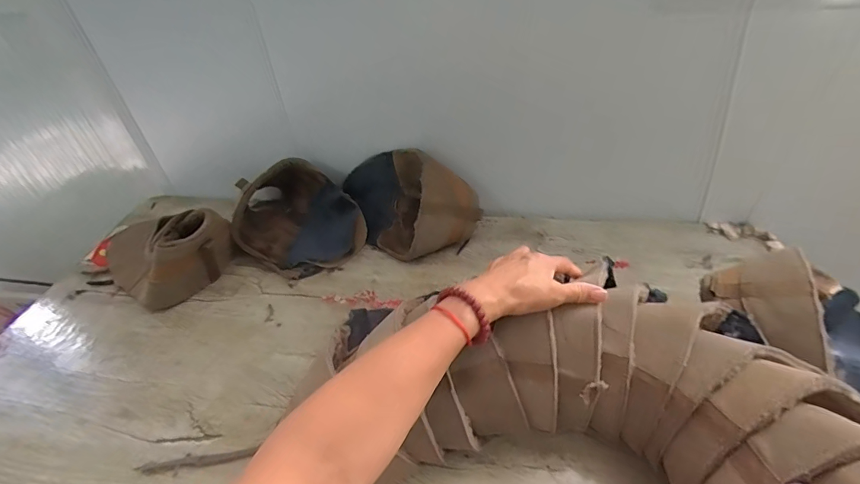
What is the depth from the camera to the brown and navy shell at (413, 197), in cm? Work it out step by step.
Opposite edges: (344, 191), (474, 191)
True size parallel to the image plane ≈ 22.7 cm
Size in pixels = 474 - 344 = 130 px
Focal length ≈ 410 px
Depth = focal length * true size / size in pixels = 410 * 22.7 / 130 = 71.6 cm
